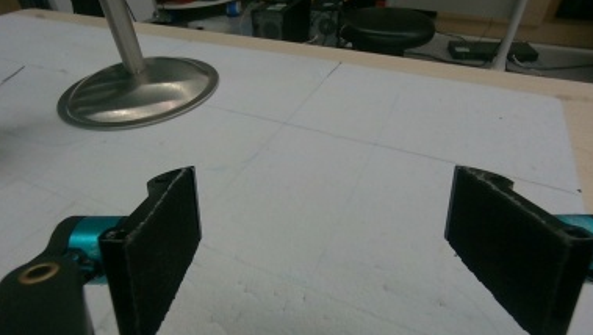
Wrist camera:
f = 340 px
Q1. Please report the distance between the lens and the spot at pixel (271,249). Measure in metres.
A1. 0.178

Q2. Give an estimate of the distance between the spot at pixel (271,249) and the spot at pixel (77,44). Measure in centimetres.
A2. 42.2

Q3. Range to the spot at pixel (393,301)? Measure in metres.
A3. 0.155

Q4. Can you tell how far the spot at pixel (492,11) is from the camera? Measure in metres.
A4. 1.609

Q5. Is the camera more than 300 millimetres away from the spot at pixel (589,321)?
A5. no

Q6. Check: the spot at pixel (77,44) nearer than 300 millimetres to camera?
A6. no

